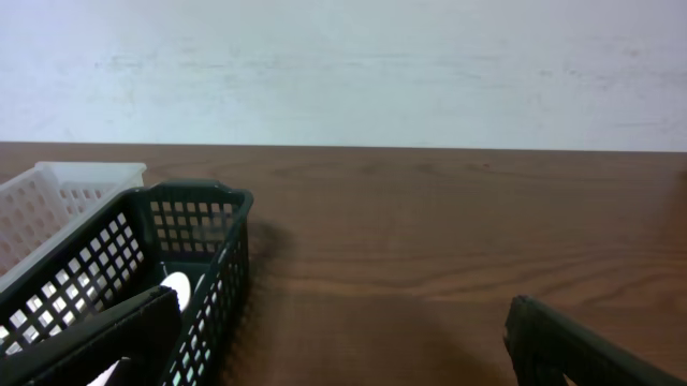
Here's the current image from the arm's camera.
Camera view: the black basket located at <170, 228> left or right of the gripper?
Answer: left
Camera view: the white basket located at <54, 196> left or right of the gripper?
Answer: left
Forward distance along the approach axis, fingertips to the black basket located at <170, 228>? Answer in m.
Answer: 0.217 meters
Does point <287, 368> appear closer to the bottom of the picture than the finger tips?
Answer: yes
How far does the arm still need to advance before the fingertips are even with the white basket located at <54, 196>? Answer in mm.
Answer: 253 millimeters
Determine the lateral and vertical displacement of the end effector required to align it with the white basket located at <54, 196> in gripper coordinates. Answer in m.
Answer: left by 0.302 meters and down by 0.084 meters
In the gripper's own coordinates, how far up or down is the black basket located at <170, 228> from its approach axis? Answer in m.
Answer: down by 0.101 meters
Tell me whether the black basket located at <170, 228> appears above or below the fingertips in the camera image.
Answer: above
